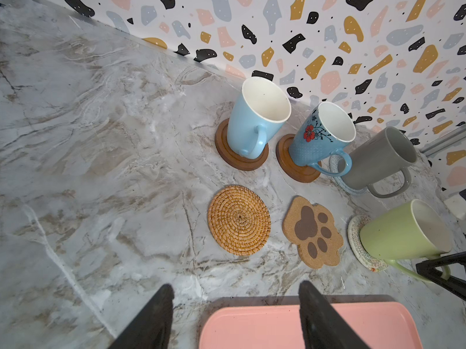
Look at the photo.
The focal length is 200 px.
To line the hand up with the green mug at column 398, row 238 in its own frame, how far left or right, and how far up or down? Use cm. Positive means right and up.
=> 26, -13
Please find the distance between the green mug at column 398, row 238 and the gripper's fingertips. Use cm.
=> 34
